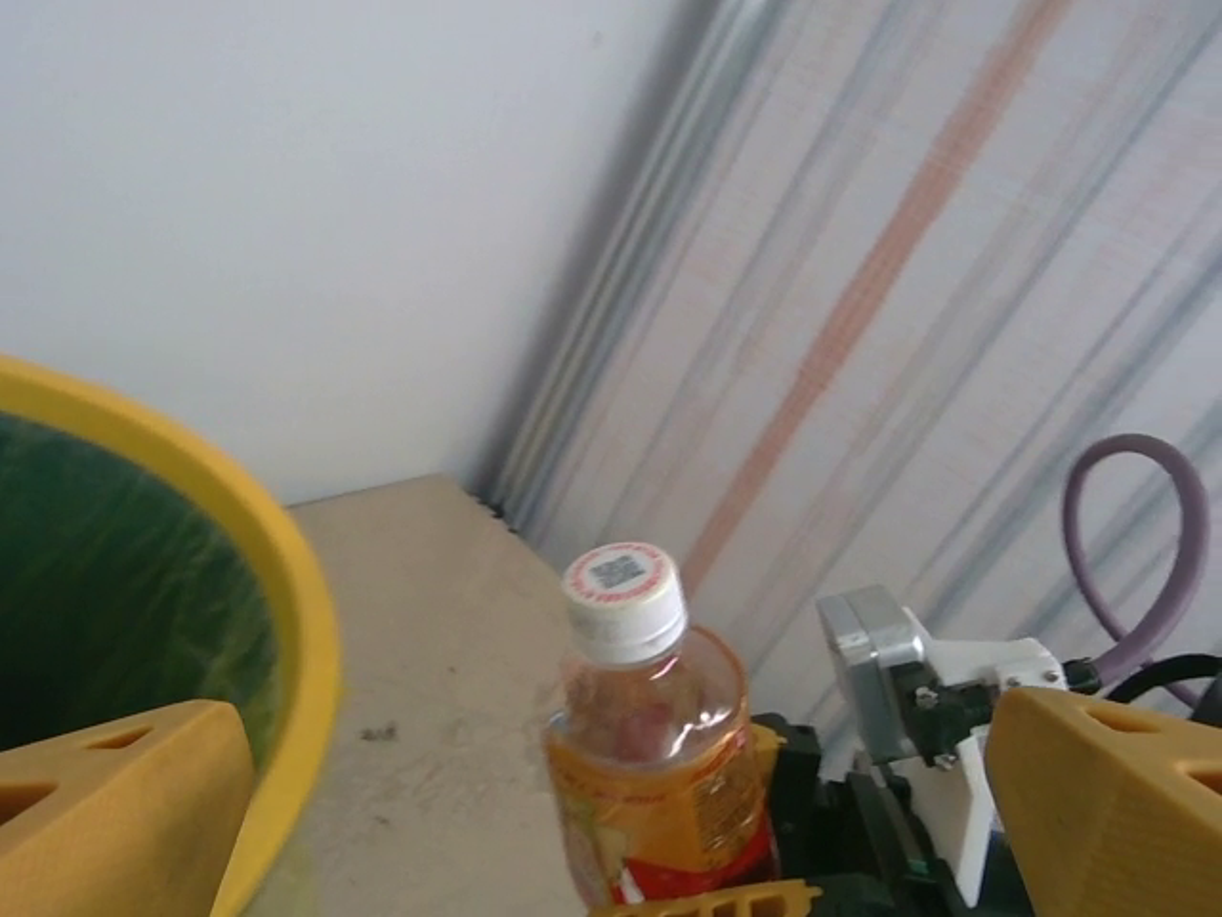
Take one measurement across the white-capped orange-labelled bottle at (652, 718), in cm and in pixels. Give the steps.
Physical span ≈ 5.5 cm
Opposite edges: (545, 737), (746, 703)
Span in the image = √((746 − 545)² + (737 − 703)²) = 204 px
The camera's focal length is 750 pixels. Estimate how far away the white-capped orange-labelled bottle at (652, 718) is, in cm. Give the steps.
Depth = focal length × physical span / span in the image = 750 × 5.5 / 204 = 20.2 cm
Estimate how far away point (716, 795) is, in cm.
19.3
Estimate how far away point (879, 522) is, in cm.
73.8
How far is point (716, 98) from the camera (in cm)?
77.1
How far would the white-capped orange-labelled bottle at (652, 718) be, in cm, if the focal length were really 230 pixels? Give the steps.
Depth = focal length × physical span / span in the image = 230 × 5.5 / 204 = 6.2 cm
